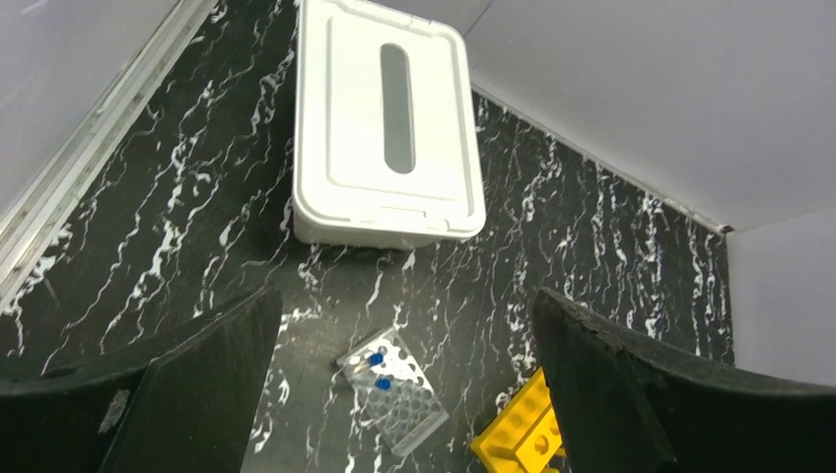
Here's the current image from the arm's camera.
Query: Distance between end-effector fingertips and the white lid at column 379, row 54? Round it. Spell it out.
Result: Forty-one centimetres.
